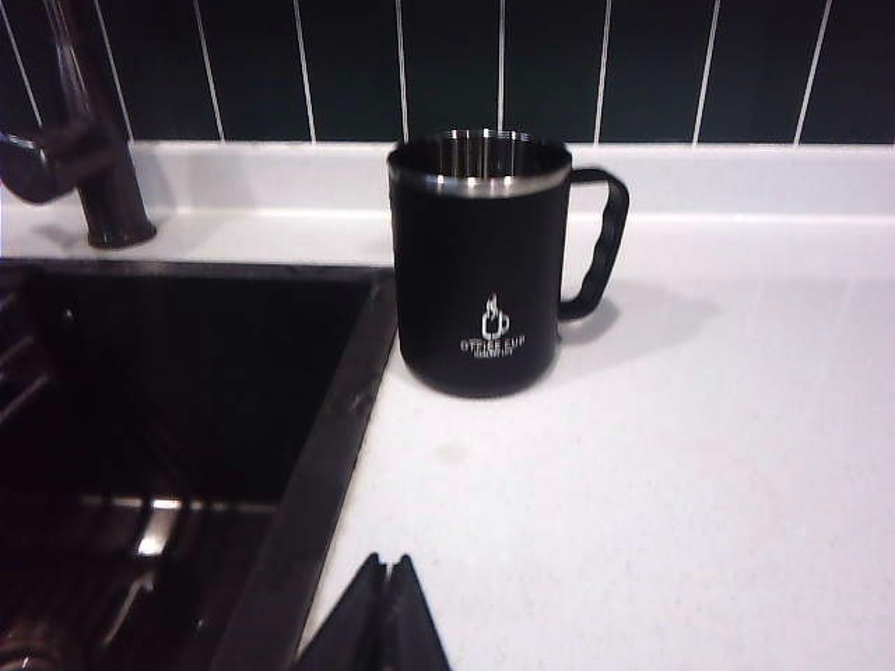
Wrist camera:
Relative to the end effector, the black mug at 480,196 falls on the right.
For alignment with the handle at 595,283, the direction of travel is right.
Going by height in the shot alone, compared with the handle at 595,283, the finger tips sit lower.
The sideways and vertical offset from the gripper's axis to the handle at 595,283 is 7.7 cm right and 7.1 cm down.
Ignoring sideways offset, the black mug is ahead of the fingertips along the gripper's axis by 18.8 cm.
